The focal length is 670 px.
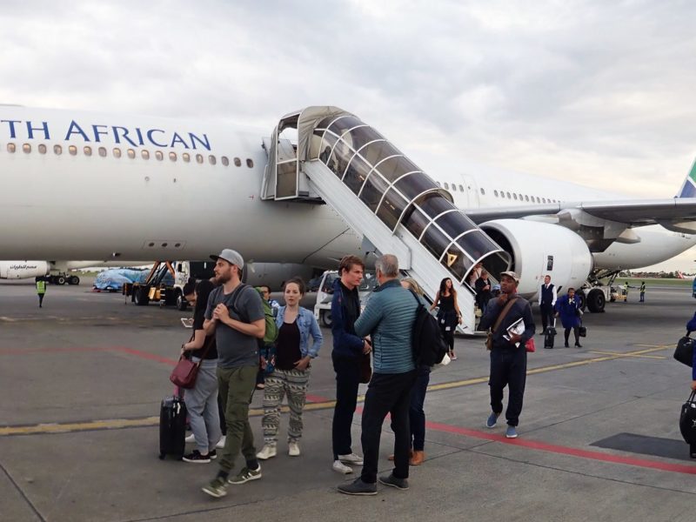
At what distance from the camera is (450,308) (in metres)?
11.1

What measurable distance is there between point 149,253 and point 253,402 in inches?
300

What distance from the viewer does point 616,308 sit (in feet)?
84.3

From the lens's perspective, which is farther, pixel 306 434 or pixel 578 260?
pixel 578 260

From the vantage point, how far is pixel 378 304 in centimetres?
464

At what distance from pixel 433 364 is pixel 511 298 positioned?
6.69ft

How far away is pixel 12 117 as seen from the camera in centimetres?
1224

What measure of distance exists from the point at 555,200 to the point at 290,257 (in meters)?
11.5

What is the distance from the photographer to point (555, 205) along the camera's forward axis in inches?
695

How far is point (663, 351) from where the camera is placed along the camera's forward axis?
39.6 feet

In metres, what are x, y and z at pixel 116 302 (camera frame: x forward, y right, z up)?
(24.73, -8.50, -1.51)

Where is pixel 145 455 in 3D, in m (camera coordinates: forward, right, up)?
(5.17, -1.55, -1.49)

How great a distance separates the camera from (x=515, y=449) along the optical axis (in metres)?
5.60

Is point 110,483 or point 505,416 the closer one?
point 110,483

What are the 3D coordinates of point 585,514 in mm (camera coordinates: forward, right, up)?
(4090, 1437, -1537)

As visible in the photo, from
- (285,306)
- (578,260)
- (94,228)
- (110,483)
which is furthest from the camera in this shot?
(578,260)

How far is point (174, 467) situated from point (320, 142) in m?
9.96

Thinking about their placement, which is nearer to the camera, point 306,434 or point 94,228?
point 306,434

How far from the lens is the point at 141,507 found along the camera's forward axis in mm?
4066

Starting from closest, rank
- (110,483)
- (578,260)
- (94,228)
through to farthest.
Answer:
1. (110,483)
2. (94,228)
3. (578,260)

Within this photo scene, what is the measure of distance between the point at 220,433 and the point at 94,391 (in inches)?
108

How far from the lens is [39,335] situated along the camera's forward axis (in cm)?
1240

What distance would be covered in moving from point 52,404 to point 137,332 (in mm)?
6731
